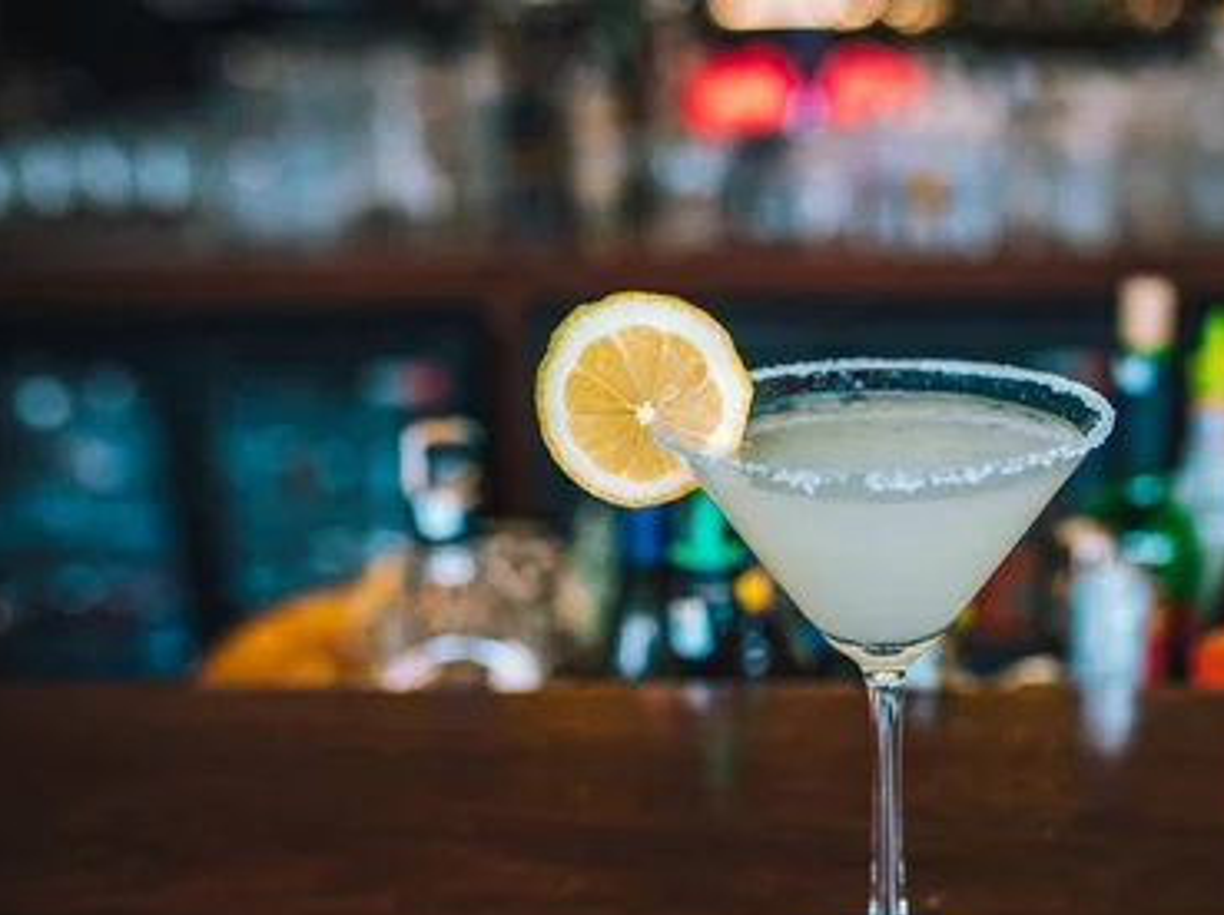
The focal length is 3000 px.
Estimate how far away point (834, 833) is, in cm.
84.3
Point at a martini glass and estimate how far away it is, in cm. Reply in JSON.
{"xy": [884, 598], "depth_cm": 72.1}
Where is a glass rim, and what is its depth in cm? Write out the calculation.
Location: (933, 472)
Endpoints: (658, 442), (1112, 412)
Size in pixels = √((1112 − 658)² + (442 − 412)²) = 455 px
Physical size ≈ 10.9 cm
Distance from the camera = focal length × physical size / size in pixels = 3000 × 10.9 / 455 = 71.9 cm
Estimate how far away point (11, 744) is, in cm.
91.8
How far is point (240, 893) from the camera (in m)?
0.81
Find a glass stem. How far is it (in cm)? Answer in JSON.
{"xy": [887, 843], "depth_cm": 74.7}
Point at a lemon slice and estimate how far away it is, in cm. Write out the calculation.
Location: (638, 396)
Endpoints: (555, 459), (724, 329)
Size in pixels = √((724 − 555)² + (459 − 329)²) = 213 px
Physical size ≈ 5.3 cm
Distance from the camera = focal length × physical size / size in pixels = 3000 × 5.3 / 213 = 74.6 cm
